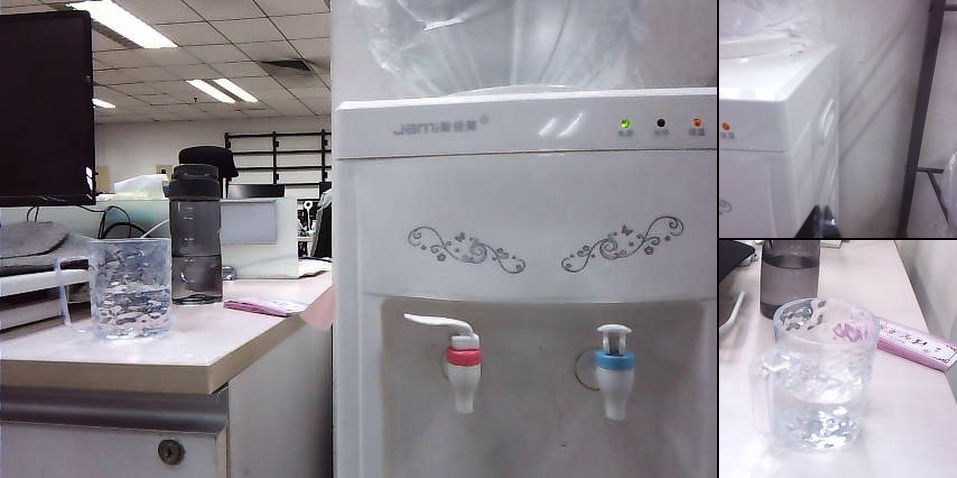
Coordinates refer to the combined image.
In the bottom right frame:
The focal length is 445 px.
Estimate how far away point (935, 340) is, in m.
0.495
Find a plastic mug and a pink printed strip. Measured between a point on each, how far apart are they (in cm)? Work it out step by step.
Plastic mug: pixel (815, 375), depth ≈ 32.3 cm
Pink printed strip: pixel (919, 342), depth ≈ 49.0 cm
Difference in the image plane ≈ 12.8 cm
Depth difference = 49.0 − 32.3 = 16.7 cm
Straight-line distance = √(difference in the image plane² + depth difference²) = √(12.8² + 16.7²) = 21.0 cm
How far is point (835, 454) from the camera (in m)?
0.349
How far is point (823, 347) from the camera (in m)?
0.309
